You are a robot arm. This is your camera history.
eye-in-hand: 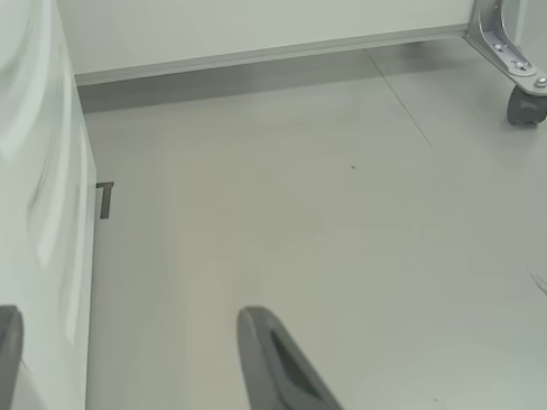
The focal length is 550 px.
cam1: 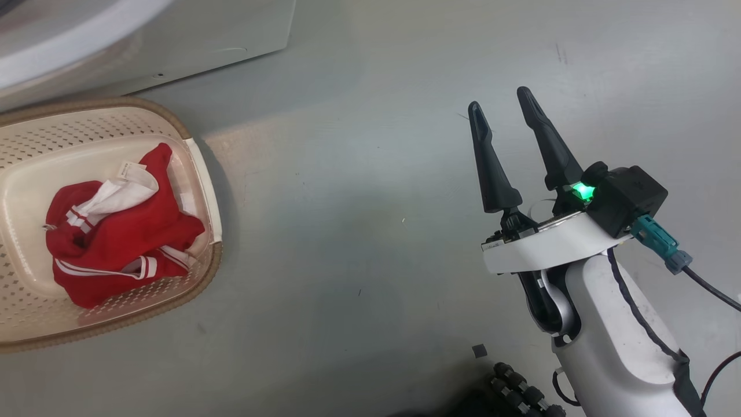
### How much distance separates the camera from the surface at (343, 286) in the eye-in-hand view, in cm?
52.5 centimetres.

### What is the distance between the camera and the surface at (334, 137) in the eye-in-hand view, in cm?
72.7 centimetres.

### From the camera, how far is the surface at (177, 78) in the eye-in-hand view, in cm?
86.8 centimetres.

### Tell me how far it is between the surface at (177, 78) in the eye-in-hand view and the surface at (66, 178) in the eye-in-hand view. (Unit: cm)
43.5 centimetres.

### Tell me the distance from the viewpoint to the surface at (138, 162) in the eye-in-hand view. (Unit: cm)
69.0 centimetres.

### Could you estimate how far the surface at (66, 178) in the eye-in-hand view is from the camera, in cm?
46.4 centimetres.

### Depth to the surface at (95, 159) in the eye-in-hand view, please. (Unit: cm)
69.7 centimetres.

